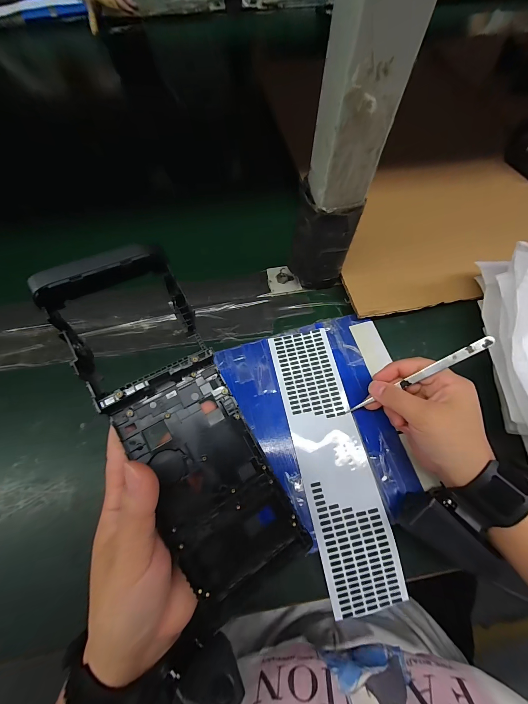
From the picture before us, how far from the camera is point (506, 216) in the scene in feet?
1.338

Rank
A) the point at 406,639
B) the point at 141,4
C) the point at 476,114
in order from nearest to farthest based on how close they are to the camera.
the point at 406,639 → the point at 476,114 → the point at 141,4

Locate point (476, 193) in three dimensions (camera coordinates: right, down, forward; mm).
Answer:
(344, -257, 441)

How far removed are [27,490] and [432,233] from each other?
25.46 inches

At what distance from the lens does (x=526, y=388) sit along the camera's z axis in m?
0.229

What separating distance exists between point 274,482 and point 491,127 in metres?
0.634

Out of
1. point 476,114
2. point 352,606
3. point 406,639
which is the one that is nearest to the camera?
point 352,606

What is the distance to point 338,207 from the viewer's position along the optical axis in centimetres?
23.4

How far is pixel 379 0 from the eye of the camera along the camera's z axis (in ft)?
0.426

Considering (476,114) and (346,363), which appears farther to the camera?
(476,114)

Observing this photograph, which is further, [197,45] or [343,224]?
[197,45]

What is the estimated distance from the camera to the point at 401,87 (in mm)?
165

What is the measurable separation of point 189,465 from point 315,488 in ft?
0.427

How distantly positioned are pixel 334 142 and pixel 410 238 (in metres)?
0.357

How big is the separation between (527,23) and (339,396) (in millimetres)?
1761

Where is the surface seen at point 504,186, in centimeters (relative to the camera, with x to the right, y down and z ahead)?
(37.1, -25.5, 41.9)

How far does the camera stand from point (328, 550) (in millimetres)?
233

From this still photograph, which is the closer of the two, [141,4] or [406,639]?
[406,639]

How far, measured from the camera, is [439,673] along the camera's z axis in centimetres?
17.6

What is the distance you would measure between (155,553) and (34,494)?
0.202 meters

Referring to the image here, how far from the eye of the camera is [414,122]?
20.26 inches

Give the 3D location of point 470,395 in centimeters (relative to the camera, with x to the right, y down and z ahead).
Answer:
(17.0, 3.6, 22.4)

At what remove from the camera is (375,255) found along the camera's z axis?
0.459m
